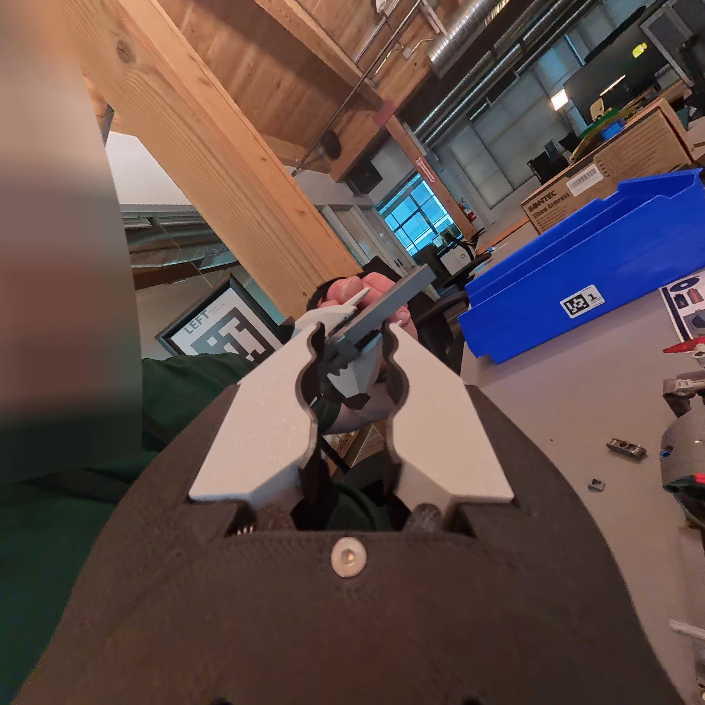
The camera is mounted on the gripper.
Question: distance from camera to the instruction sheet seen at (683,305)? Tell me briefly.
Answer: Close to 12.2 in.

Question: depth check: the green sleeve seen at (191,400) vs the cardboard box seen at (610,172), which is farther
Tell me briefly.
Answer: The cardboard box, by depth.

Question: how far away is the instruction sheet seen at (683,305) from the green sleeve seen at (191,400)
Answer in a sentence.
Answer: My estimate is 21.9 in.

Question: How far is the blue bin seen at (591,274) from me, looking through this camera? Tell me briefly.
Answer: Somewhere near 14.5 in.

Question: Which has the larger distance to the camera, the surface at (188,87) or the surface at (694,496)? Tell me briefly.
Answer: The surface at (188,87), I'd say.

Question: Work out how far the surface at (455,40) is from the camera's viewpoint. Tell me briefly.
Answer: 134.8 in, roughly.

